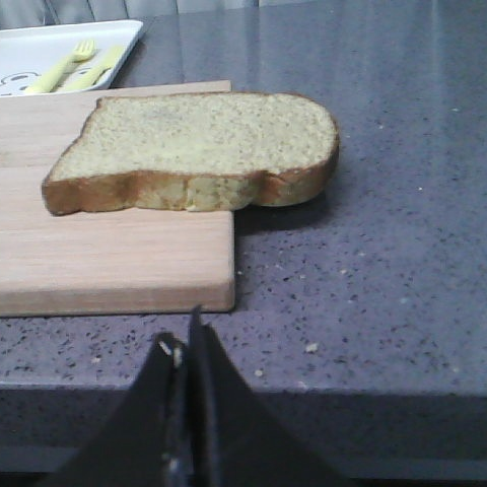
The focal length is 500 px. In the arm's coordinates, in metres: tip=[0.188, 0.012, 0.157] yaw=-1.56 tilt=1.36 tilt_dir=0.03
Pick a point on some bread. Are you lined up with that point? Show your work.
Bread: at (200, 147)
Going straight down, the gripper lands: below the picture
Offset right in the picture ≈ 0.008 m
Offset up in the picture ≈ 0.163 m
Picture right, in the arm's axes = (cos(yaw), sin(yaw)) = (cos(-1.56), sin(-1.56)) = (0.011, -1.000)
Picture up, in the arm's axes = (-sin(yaw), cos(yaw)) = (1.000, 0.011)
Move = offset right × picture right + offset up × picture up = 0.008 × (0.011, -1.000) + 0.163 × (1.000, 0.011) = (0.163, -0.006) m
Target = tip + move = (0.188, 0.012) + (0.163, -0.006) = (0.351, 0.006) m
Length of the move = √(0.163² + (-0.006)²) = 0.163 m
Lined up (within 0.02 m)? 0.163 ≥ 0.02, so no
